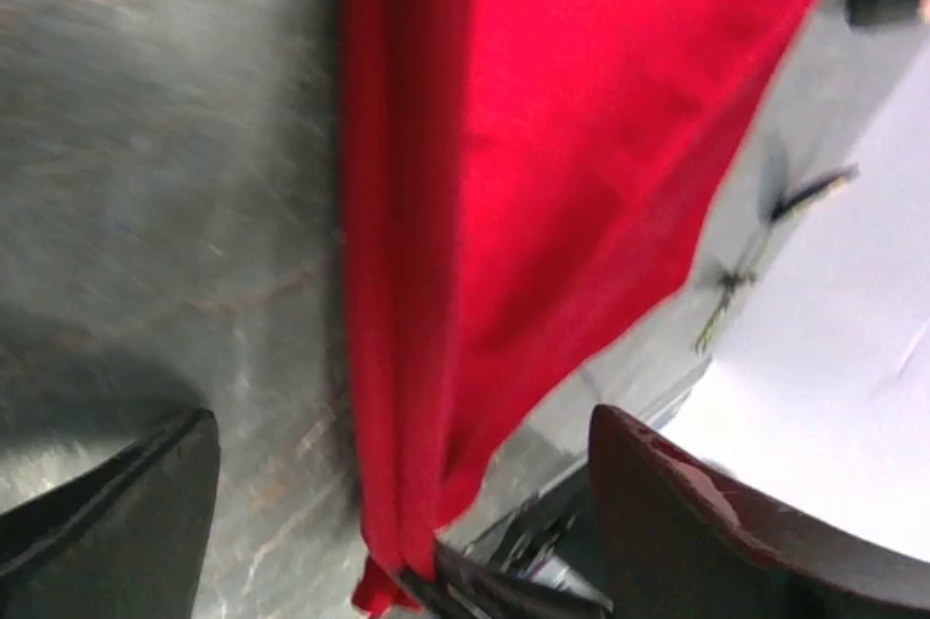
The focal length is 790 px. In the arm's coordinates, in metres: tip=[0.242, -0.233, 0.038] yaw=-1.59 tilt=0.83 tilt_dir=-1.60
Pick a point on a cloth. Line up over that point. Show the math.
Cloth: at (535, 141)
Spot straight below the gripper: (299, 344)
Error right in the image ~ 0.068 m
Error up in the image ~ 0.017 m
Image right, in the arm's axes = (cos(yaw), sin(yaw)) = (cos(-1.59), sin(-1.59)) = (-0.019, -1.000)
Image up, in the arm's axes = (-sin(yaw), cos(yaw)) = (1.000, -0.019)
Move = error right * image right + error up * image up = 0.068 * (-0.019, -1.000) + 0.017 * (1.000, -0.019) = (0.016, -0.068) m
Target = tip + move = (0.242, -0.233) + (0.016, -0.068) = (0.258, -0.301) m
Distance to move = sqrt(0.016**2 + (-0.068)**2) = 0.070 m
Lined up before the move (within 0.02 m)? 0.070 >= 0.02, so no
